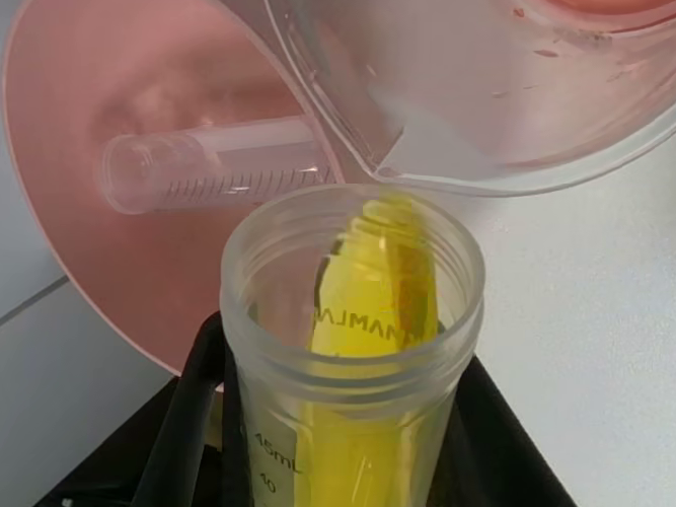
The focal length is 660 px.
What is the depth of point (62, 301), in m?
0.462
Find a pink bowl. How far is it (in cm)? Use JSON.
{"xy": [78, 191], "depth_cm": 26.7}
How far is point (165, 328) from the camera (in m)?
0.274
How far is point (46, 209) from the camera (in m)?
0.261
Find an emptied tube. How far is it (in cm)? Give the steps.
Pixel: (210, 168)
Edges: (209, 125), (218, 206)
Size in the image = √((218 - 209)² + (206 - 125)²) = 81 px
Actual size ≈ 3.1 cm
Distance from the camera = focal length × actual size / size in the image = 660 × 3.1 / 81 = 25.3 cm
